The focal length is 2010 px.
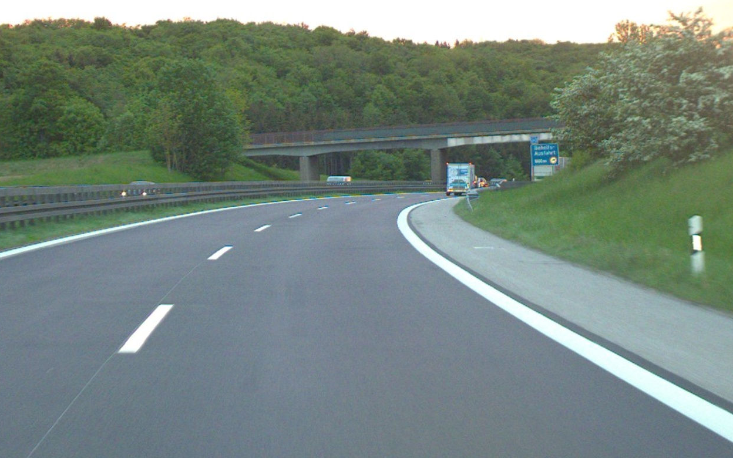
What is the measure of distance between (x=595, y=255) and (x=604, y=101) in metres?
33.7

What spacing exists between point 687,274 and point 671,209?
1818 cm

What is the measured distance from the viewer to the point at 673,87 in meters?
57.3

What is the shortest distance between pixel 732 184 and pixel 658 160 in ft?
56.3

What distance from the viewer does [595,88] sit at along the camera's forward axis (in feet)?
219

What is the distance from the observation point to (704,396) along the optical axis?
44.8 ft

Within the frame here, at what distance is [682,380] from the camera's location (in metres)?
14.6

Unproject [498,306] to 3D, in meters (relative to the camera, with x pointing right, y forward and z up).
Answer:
(1.48, 22.65, -0.86)

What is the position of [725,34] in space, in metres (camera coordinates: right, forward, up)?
(10.24, 57.67, 5.52)

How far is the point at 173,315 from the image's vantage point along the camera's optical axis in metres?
20.8

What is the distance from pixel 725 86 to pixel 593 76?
12514 millimetres

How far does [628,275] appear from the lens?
2880cm

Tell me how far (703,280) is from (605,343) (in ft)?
24.0

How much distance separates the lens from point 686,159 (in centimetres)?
5960

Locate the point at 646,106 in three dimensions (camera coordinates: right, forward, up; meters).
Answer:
(8.01, 57.75, 3.47)

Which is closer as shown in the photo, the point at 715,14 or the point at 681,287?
the point at 681,287

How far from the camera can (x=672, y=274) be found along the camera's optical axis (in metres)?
26.7

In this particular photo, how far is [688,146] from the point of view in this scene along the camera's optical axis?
189 ft

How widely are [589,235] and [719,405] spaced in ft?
87.6
